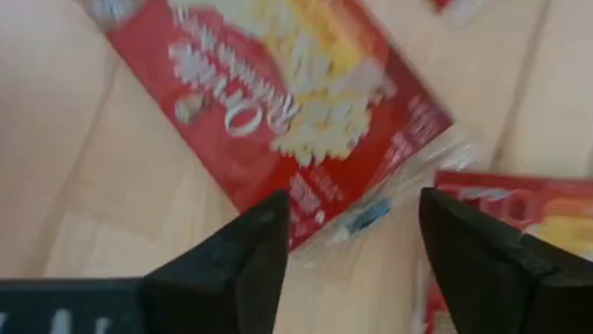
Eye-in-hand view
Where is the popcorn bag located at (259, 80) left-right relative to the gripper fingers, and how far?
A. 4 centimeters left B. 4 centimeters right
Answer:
A
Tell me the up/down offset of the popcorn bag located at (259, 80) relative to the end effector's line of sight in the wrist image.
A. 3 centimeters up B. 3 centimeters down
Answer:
A
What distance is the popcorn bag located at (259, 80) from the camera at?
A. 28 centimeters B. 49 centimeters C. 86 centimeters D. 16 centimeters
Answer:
D
